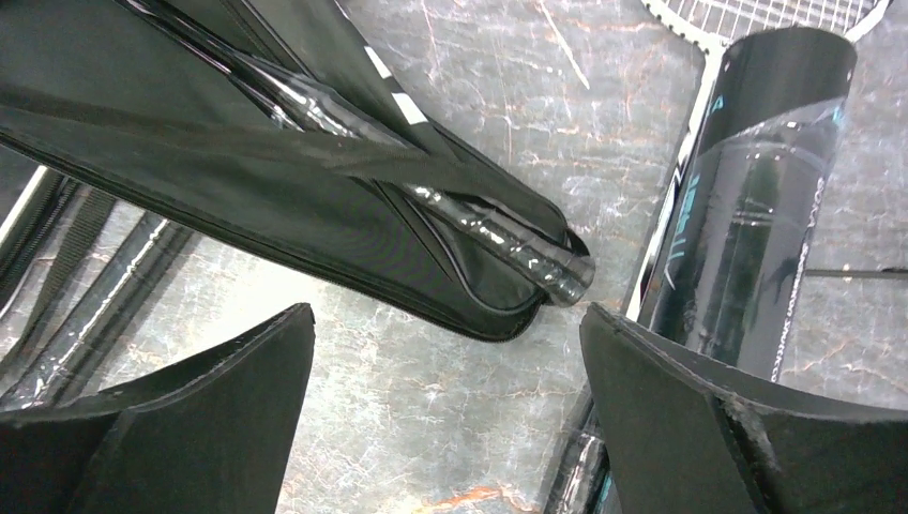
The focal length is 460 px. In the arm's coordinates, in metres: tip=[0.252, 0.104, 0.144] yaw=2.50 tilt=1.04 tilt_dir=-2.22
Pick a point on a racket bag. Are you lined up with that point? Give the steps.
Racket bag: pixel (121, 111)
Where the gripper would land if it went straight down: (448, 319)
Offset right in the image ≈ -0.174 m
Offset up in the image ≈ 0.108 m
Image right, in the arm's axes = (cos(yaw), sin(yaw)) = (cos(2.50), sin(2.50)) = (-0.801, 0.598)
Image up, in the arm's axes = (-sin(yaw), cos(yaw)) = (-0.598, -0.801)
Move = offset right · image right + offset up · image up = -0.174 · (-0.801, 0.598) + 0.108 · (-0.598, -0.801) = (0.075, -0.191) m
New position = tip + move = (0.252, 0.104) + (0.075, -0.191) = (0.327, -0.087) m
Length of the move = √(0.075² + (-0.191)²) = 0.205 m
Lined up (within 0.02 m)? 0.205 ≥ 0.02, so no
